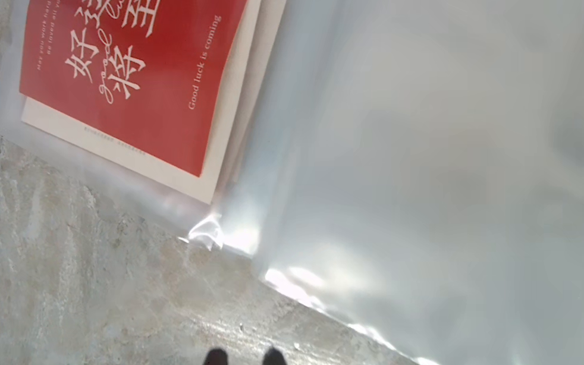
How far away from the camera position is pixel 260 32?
0.572 ft

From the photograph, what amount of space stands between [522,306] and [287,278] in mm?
88

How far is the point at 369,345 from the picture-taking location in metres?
0.195

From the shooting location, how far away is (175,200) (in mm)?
197

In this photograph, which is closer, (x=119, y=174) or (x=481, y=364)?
(x=481, y=364)

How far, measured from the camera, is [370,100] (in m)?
0.165

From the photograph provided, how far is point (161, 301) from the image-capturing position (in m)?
0.238

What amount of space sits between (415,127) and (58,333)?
0.877 feet

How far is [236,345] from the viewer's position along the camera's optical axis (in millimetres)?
221

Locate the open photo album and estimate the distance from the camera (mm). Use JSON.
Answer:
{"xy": [571, 132], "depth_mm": 147}

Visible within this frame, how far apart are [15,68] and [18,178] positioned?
0.078m

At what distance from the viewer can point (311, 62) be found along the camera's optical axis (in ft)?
0.558

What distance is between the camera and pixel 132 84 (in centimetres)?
19.7

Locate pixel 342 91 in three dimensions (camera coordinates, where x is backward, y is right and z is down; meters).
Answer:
(-0.167, 0.020, -0.036)

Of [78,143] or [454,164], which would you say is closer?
[454,164]

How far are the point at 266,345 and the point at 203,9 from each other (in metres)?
0.160

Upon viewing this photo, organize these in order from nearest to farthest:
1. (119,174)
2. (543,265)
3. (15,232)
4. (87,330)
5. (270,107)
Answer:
1. (543,265)
2. (270,107)
3. (119,174)
4. (87,330)
5. (15,232)

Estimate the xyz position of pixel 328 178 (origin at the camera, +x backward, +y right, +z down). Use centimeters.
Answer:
(-17.3, 1.4, -0.3)
